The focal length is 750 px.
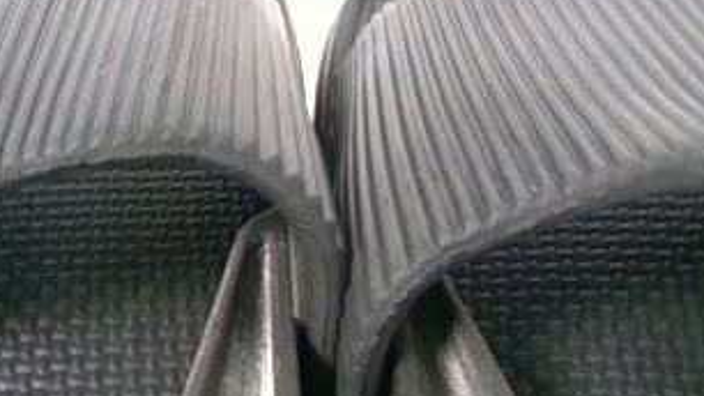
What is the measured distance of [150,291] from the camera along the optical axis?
0.12m

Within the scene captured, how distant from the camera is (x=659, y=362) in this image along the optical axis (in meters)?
0.12

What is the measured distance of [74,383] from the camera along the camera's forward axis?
0.11 m

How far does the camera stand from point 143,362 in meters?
0.12

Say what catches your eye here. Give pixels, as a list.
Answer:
- black slippers [3, 111]

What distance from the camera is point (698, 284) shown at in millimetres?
132

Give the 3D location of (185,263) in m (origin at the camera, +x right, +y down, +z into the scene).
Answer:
(-0.029, 0.011, 0.128)

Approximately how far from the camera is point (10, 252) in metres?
0.13

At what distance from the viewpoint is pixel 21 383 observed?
113 mm

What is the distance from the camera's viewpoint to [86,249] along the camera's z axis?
5.07 inches

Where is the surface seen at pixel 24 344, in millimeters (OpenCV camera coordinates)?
(-55, 24, 118)
